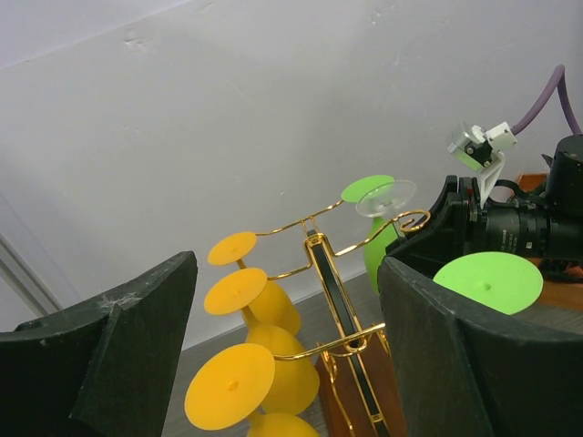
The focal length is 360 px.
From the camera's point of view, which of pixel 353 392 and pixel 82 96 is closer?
pixel 353 392

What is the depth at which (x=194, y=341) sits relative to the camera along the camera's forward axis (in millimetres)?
767

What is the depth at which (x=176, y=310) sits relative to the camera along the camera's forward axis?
123 millimetres

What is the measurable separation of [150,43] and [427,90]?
1.627 ft

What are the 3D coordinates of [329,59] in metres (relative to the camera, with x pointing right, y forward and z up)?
(0.065, 0.618, 0.280)

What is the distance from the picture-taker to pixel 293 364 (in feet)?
1.37

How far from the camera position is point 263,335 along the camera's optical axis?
409mm

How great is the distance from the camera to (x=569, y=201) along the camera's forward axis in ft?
1.03

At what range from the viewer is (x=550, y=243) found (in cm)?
33.5

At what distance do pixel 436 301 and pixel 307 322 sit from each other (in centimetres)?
63.4

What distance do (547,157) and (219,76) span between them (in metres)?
0.66

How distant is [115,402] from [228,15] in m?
0.61

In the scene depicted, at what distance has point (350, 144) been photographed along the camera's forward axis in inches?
26.93

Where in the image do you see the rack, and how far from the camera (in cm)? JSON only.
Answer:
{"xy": [342, 305], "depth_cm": 31.1}

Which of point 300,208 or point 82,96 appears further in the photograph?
point 300,208

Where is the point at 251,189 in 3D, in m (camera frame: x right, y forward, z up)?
(-0.075, 0.677, 0.058)

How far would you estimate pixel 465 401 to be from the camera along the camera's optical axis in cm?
7.5

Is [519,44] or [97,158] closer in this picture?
[97,158]
